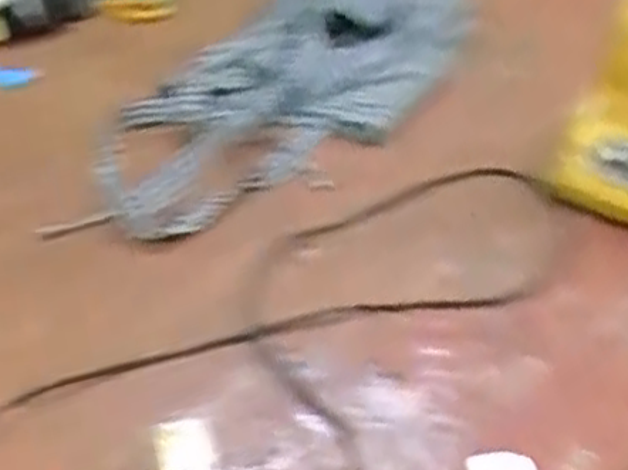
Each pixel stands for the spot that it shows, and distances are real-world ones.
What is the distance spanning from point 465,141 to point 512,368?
13.44 inches

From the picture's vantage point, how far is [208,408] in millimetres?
778

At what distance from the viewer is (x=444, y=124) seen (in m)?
1.136

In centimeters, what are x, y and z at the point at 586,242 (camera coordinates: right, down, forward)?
(28.1, 0.7, 99.4)

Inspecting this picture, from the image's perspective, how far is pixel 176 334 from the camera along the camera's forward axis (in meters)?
1.015

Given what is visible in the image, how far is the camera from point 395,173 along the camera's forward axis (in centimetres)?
109.5

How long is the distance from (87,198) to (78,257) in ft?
0.209

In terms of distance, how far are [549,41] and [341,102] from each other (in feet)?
0.897

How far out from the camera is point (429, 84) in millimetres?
1159

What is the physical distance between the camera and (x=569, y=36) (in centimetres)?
117.1

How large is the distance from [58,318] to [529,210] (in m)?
0.496

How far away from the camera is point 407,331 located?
0.883 metres

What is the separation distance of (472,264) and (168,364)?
34.8 centimetres

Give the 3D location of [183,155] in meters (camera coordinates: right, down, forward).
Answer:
(-0.130, -0.080, 0.958)

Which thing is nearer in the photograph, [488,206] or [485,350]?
[485,350]

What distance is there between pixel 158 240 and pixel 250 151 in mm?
154

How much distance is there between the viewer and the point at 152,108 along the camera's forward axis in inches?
43.32

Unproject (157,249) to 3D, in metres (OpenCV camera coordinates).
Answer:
(-0.156, 0.014, 0.950)

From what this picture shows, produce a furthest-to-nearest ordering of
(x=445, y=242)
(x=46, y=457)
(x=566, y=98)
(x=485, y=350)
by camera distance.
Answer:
(x=566, y=98) → (x=445, y=242) → (x=485, y=350) → (x=46, y=457)

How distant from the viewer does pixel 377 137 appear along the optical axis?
111.0cm

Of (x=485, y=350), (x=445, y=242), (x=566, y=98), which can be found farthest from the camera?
(x=566, y=98)

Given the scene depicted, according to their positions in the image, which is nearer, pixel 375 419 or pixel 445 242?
pixel 375 419

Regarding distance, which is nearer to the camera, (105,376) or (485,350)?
(105,376)
